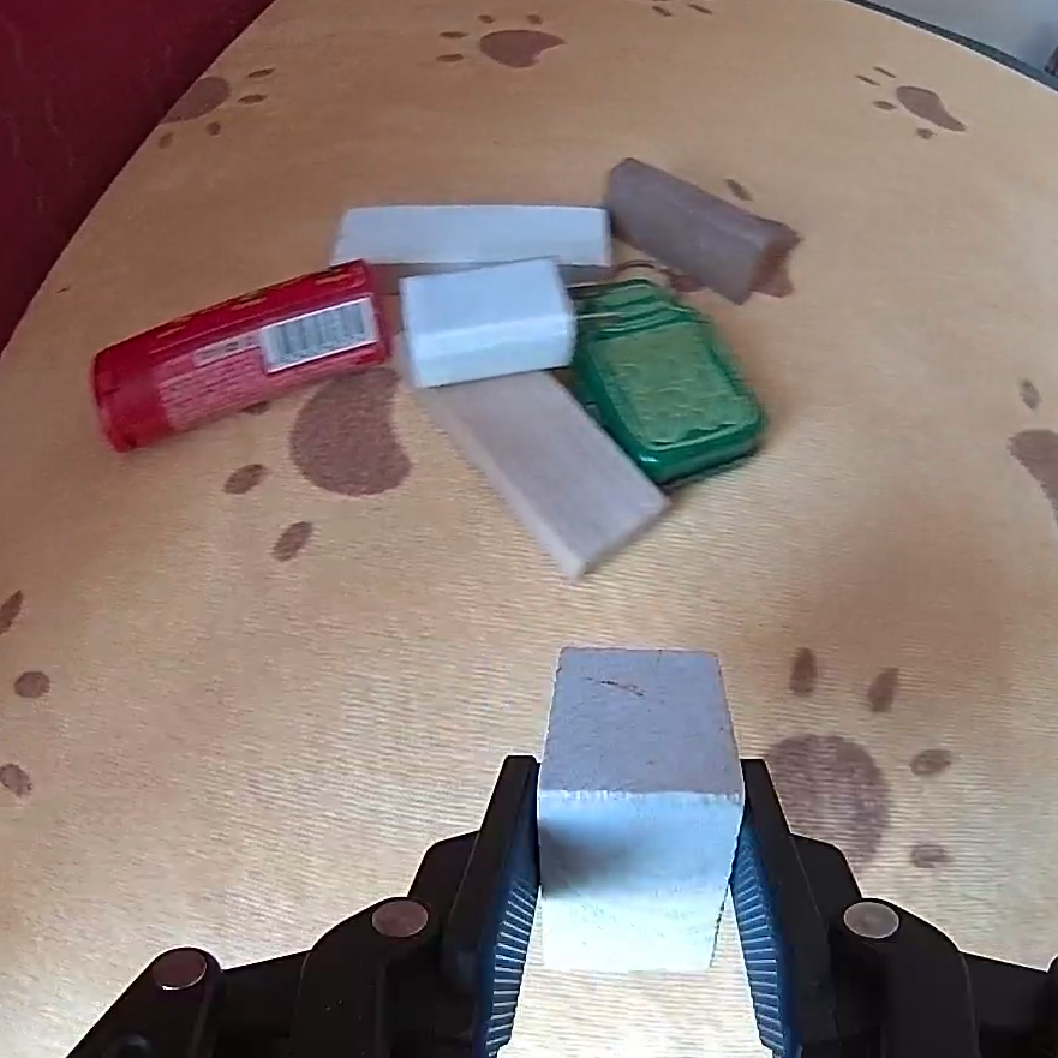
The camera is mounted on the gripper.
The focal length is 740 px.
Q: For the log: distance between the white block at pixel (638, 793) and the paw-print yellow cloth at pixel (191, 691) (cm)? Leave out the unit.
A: 13.4
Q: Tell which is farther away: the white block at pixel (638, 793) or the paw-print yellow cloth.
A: paw-print yellow cloth
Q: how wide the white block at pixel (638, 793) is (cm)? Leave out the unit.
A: 3.0
